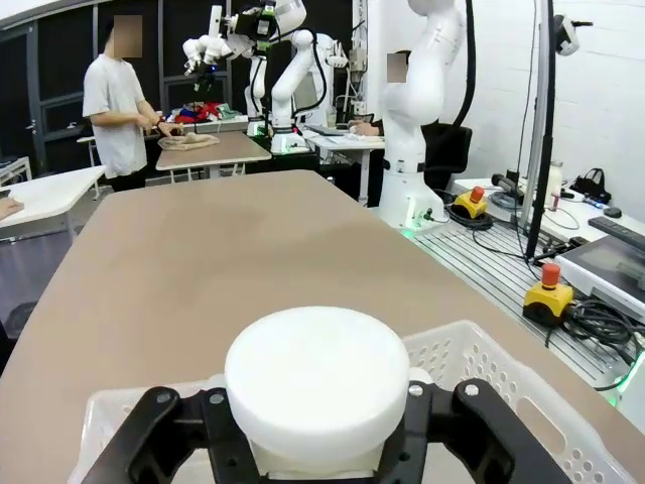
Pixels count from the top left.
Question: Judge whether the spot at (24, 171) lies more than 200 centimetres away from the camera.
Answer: yes

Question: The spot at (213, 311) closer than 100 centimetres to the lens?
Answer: yes

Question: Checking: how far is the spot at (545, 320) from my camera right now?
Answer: 57.9 centimetres

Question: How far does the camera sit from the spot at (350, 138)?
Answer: 222.9 centimetres

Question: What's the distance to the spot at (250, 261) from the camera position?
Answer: 53.2 centimetres

